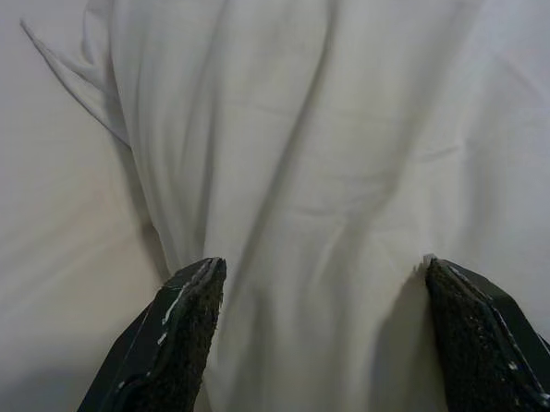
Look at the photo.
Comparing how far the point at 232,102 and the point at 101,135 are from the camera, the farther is the point at 101,135.
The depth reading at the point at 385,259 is 10.7 centimeters.
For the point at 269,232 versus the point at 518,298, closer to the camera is the point at 518,298.
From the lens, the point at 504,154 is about 11.1 centimeters away.
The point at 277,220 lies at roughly 12.4 centimeters from the camera.
